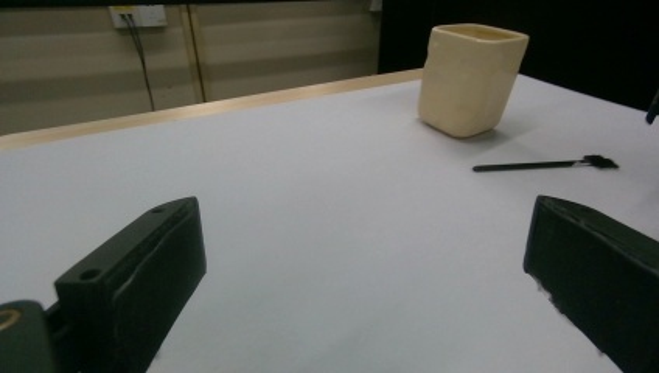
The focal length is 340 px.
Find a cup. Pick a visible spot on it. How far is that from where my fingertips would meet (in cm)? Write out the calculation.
Where the fingertips would meet: pixel (361, 206), depth: about 11.2 cm
Cup: pixel (474, 50), depth: about 33.4 cm
Forward = object depth - fingertip depth = 33.4 - 11.2 = 22.2 cm
Right of the fingertips: about 13.5 cm
Down from the fingertips: about -14.2 cm
Total distance = sqrt(forward^2 + right^2 + down^2) = sqrt(22.2^2 + 13.5^2 + (-14.2)^2) = 29.6 cm
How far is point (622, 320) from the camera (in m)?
0.065
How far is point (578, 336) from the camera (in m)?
0.191
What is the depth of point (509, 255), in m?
0.243
